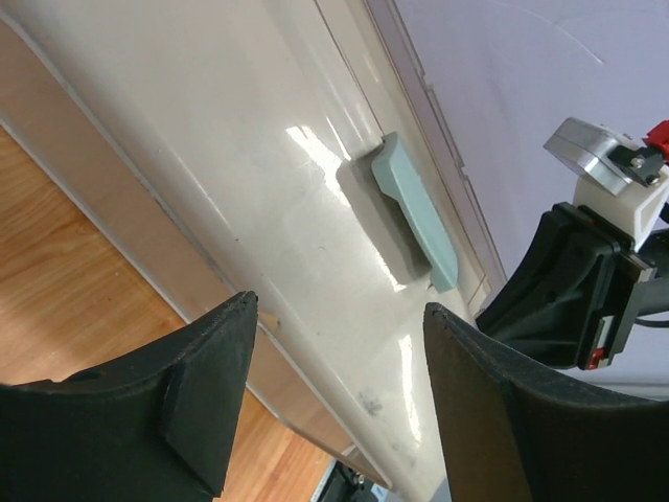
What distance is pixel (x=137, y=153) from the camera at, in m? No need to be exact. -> Estimated at 0.15 m.
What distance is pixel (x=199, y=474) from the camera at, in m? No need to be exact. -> Estimated at 0.09 m.
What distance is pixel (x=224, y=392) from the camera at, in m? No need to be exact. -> Estimated at 0.11 m.
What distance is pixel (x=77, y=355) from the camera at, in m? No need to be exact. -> Estimated at 0.29 m.
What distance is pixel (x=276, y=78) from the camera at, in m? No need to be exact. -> Estimated at 0.18 m.
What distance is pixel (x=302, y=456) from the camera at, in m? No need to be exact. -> Estimated at 0.45 m.
